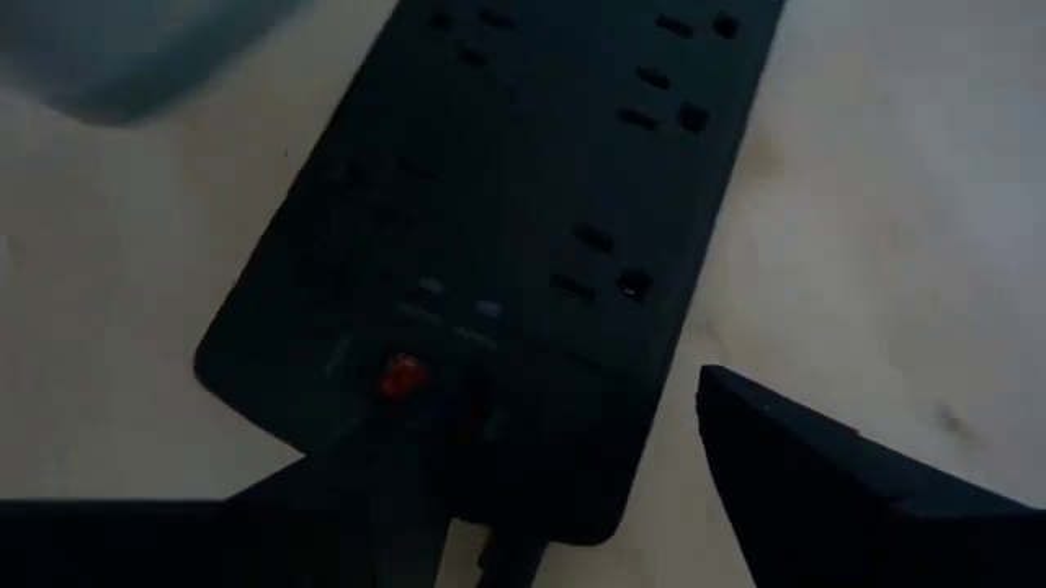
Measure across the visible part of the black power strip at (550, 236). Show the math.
Real span ≈ 8.1 cm
Edges: (309, 159), (695, 282)
Span in pixels = sqrt((695 - 309)^2 + (282 - 159)^2) = 405 px
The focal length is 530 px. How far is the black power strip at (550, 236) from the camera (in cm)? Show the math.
Depth = focal length * real span / span in pixels = 530 * 8.1 / 405 = 10.6 cm
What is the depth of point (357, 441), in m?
0.071
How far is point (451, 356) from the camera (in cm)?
9.8
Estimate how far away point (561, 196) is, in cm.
10.6
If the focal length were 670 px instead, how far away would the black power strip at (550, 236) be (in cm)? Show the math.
Depth = focal length * real span / span in pixels = 670 * 8.1 / 405 = 13.4 cm
